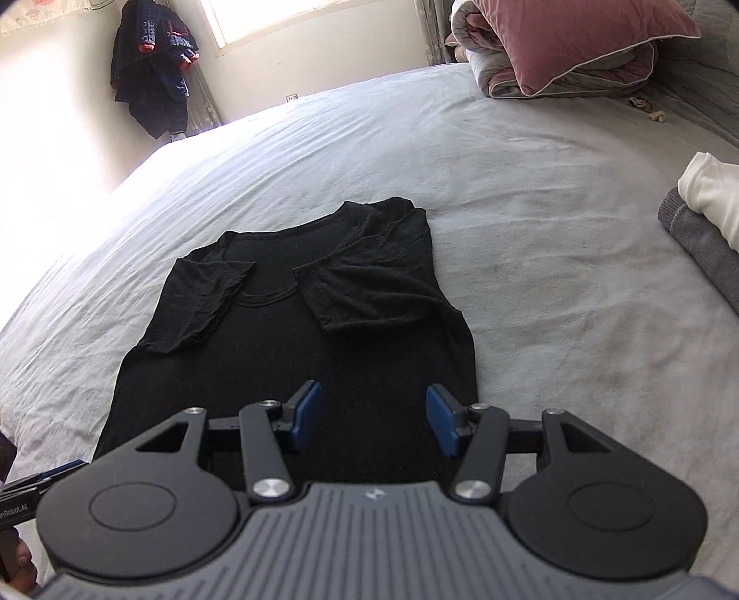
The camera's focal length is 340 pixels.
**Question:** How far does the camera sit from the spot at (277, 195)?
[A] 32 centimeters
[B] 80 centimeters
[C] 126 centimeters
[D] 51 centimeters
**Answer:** [D] 51 centimeters

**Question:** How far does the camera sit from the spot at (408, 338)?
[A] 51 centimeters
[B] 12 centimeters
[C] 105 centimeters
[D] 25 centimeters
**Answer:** [D] 25 centimeters

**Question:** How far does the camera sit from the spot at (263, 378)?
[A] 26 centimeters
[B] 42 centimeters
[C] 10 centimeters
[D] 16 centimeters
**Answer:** [A] 26 centimeters

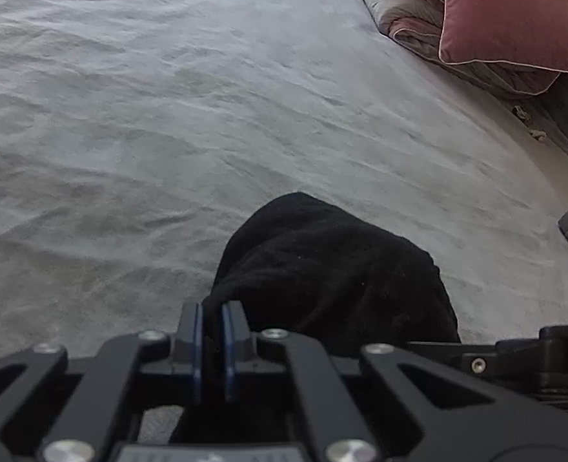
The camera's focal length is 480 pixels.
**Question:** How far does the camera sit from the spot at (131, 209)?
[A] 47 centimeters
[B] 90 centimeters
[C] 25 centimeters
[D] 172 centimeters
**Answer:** [C] 25 centimeters

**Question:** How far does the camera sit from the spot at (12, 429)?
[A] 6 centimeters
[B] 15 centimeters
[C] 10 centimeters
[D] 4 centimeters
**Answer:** [A] 6 centimeters

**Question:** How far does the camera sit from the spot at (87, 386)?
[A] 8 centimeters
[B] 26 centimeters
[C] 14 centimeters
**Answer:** [A] 8 centimeters

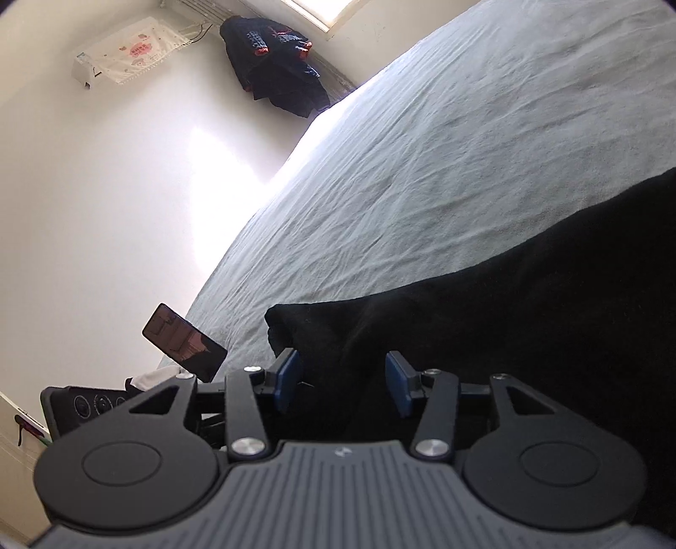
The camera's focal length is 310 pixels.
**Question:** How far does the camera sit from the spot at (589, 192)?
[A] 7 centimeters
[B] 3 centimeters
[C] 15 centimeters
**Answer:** [C] 15 centimeters

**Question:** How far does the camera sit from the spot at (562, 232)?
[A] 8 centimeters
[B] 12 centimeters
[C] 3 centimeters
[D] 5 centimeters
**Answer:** [B] 12 centimeters

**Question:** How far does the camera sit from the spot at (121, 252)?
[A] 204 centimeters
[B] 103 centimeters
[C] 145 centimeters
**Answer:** [C] 145 centimeters

